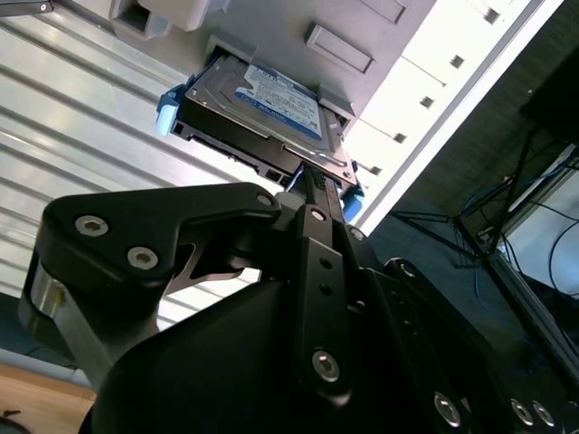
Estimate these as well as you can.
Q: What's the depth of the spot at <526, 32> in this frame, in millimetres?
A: 292 millimetres.
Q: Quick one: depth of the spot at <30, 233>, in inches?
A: 16.0 inches.
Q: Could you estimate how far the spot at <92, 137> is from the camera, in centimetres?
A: 34.6 centimetres.
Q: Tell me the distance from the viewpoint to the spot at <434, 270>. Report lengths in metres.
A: 1.485 metres.
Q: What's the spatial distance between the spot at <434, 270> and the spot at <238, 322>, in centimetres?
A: 155.4 centimetres.
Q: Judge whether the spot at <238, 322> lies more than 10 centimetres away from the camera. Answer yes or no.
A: No.
